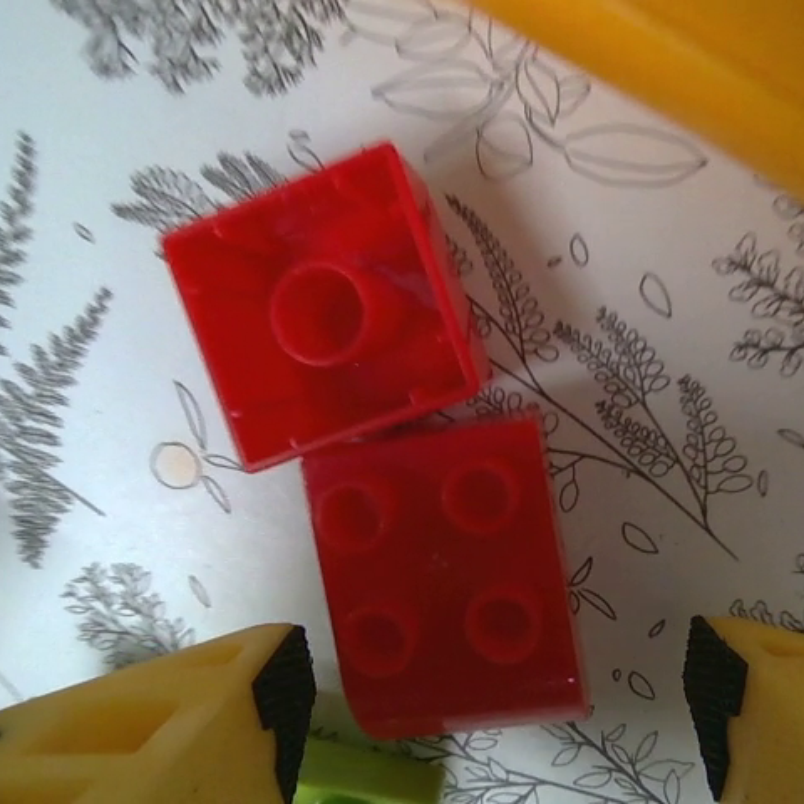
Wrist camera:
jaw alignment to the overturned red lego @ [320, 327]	left 0.9 inches; up 1.8 inches
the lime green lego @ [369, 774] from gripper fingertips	1.2 inches
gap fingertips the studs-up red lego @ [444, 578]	0.7 inches
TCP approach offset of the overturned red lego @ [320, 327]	0.3 inches
